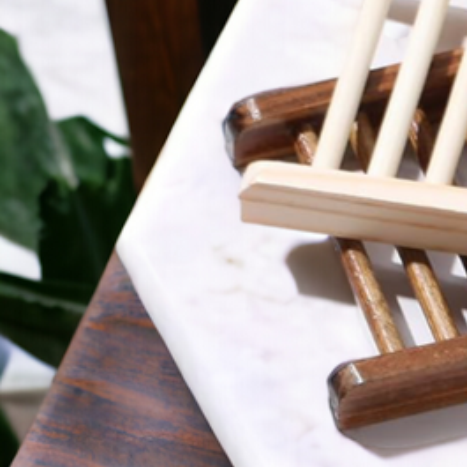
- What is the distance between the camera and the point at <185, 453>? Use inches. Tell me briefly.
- The depth is 17.5 in.
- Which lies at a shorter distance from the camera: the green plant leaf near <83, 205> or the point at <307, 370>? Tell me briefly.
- The point at <307, 370> is nearer.
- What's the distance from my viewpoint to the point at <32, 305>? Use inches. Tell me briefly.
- I'd say 24.1 in.
